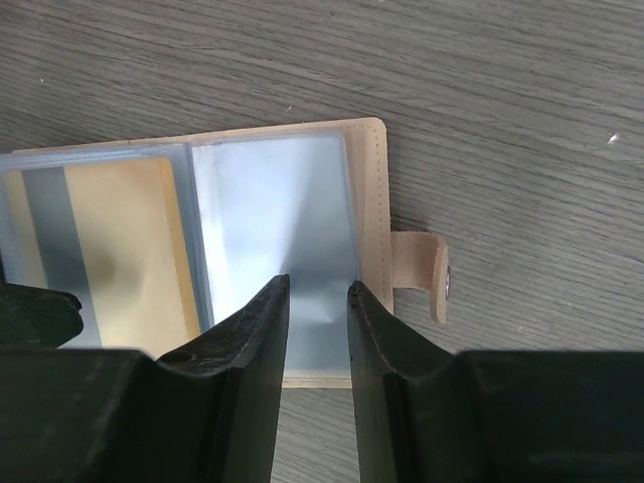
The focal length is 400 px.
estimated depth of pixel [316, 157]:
139 millimeters
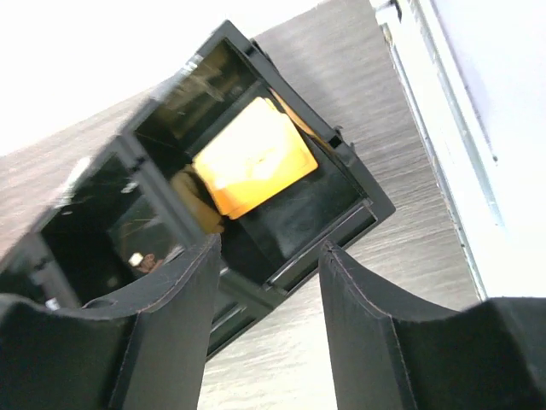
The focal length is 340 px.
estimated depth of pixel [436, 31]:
284 millimeters
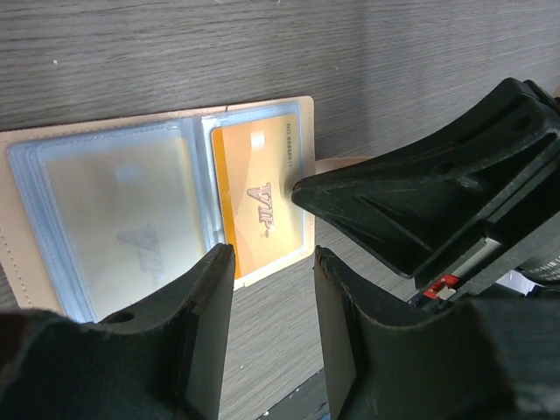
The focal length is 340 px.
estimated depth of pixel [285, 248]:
215 millimeters
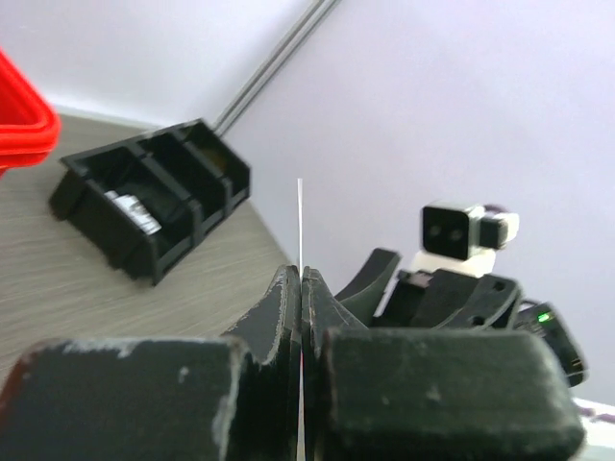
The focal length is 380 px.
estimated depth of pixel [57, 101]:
610 millimeters
